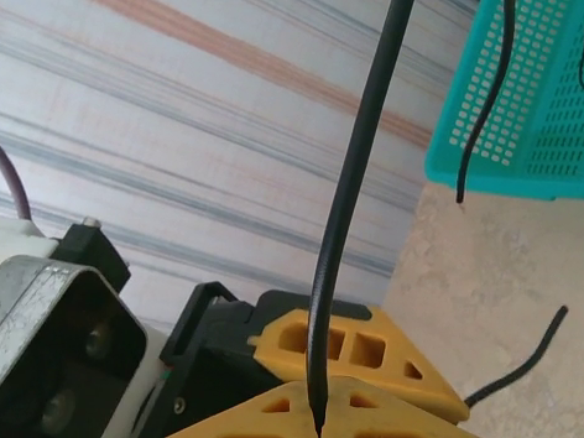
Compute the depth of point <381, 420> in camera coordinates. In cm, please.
7.4 cm
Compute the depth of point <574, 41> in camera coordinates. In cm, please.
52.9 cm
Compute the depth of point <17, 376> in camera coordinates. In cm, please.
10.9 cm
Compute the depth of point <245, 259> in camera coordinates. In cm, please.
74.5 cm
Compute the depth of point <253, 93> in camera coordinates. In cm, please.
71.4 cm
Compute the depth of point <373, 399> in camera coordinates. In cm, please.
8.1 cm
